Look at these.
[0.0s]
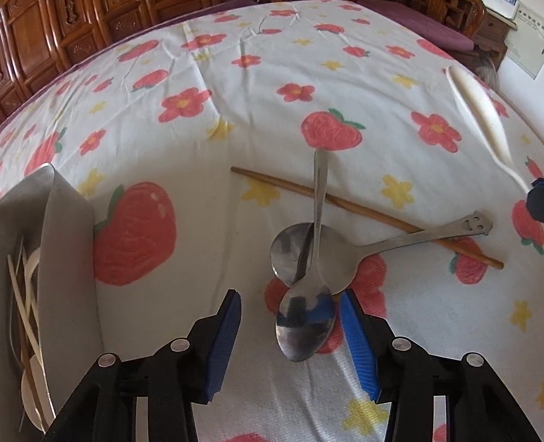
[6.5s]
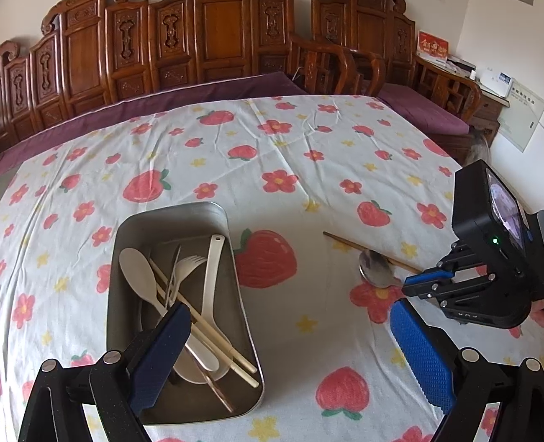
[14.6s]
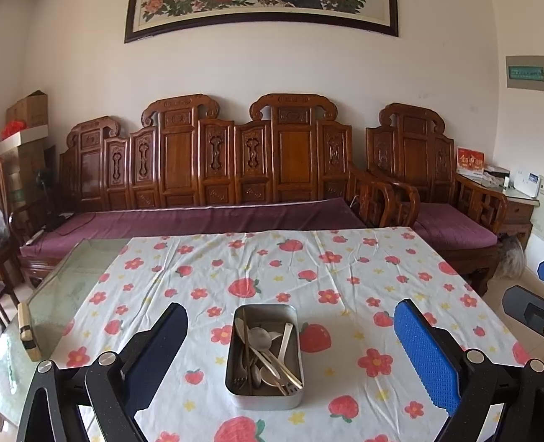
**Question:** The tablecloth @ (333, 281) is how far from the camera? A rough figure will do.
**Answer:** ~640 mm

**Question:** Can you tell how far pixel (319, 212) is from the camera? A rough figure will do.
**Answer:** ~1336 mm

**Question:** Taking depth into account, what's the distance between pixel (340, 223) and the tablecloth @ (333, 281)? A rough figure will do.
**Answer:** ~625 mm

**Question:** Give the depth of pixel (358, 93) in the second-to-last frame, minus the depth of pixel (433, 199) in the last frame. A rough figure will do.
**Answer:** -639 mm

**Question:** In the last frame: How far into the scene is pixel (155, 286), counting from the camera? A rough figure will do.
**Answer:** ~631 mm

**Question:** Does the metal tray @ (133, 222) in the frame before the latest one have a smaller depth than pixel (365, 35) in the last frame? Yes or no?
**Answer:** yes

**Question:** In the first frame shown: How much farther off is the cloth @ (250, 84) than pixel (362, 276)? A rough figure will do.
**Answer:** ~97 mm

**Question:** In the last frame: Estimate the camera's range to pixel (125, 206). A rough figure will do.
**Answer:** ~1505 mm

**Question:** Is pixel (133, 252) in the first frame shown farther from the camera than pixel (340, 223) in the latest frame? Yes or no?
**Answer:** no

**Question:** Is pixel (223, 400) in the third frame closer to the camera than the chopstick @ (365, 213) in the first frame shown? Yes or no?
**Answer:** no

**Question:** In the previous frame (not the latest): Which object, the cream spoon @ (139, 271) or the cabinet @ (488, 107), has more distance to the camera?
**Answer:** the cabinet

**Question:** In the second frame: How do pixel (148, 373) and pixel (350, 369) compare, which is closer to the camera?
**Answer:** pixel (148, 373)

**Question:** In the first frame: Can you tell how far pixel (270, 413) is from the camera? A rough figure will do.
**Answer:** ~104 mm

